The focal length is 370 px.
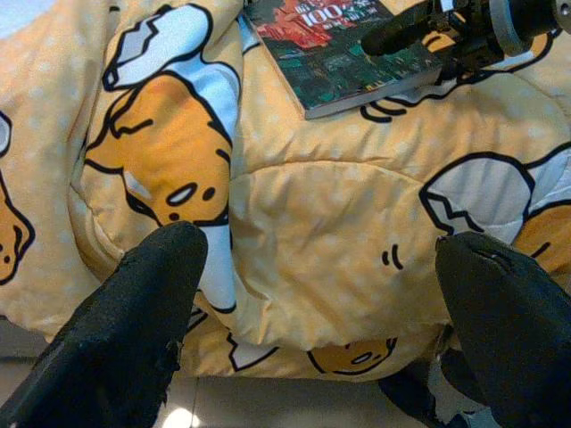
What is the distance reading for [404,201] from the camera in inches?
13.65

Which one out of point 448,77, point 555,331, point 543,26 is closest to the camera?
point 555,331

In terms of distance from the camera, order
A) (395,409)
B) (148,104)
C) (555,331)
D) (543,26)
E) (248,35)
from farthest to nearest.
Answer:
1. (395,409)
2. (248,35)
3. (148,104)
4. (543,26)
5. (555,331)

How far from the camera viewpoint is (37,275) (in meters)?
0.34

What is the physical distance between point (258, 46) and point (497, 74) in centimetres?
25.0

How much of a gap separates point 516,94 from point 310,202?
0.23 m

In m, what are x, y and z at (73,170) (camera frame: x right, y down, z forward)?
(-0.196, -0.042, 0.335)

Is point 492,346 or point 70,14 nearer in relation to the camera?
point 492,346

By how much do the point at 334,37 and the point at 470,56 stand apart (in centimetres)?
15.3

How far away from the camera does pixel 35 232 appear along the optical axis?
327mm

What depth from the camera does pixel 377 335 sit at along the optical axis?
1.430 feet

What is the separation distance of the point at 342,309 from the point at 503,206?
7.41 inches

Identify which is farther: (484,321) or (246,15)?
(246,15)

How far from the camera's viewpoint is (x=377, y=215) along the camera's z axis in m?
0.35

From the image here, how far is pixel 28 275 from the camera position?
339mm

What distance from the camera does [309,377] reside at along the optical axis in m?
0.57

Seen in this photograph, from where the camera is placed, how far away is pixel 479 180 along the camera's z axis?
1.127ft

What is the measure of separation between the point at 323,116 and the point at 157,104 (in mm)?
150

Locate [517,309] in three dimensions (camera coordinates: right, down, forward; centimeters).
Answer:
(4.4, 1.8, 7.1)

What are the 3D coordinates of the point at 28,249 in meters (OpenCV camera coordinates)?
(-0.235, 0.029, 0.332)

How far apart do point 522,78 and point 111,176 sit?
40.9 centimetres

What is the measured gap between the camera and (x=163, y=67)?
0.33 meters

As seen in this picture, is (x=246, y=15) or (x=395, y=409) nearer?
(x=246, y=15)
